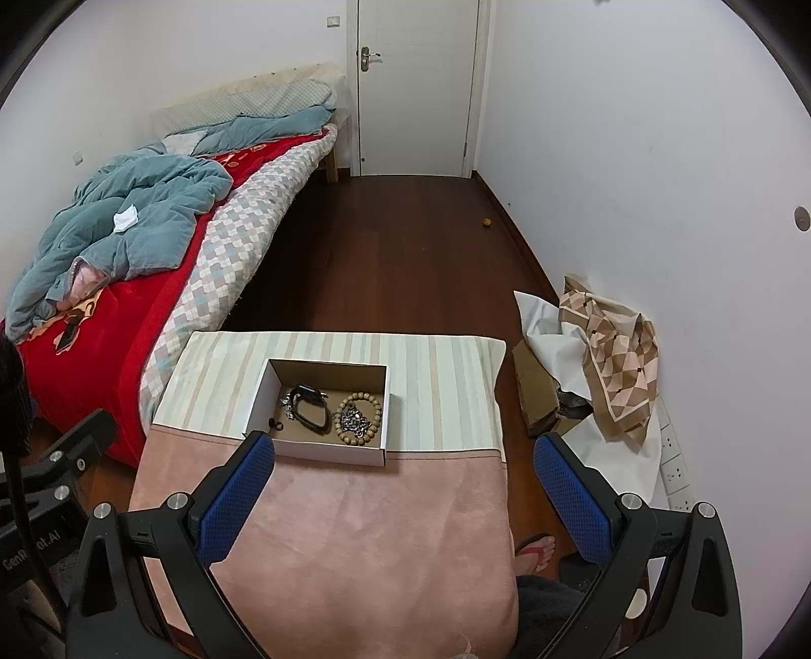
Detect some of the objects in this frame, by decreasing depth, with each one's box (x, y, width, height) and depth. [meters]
- brown cardboard box: [512, 340, 67, 97], 0.810 m
- brown patterned paper bag: [559, 277, 99, 169], 0.670 m
- silver chain: [334, 403, 38, 36], 0.440 m
- wooden bead bracelet: [334, 392, 48, 54], 0.431 m
- white cardboard box: [245, 359, 145, 107], 0.419 m

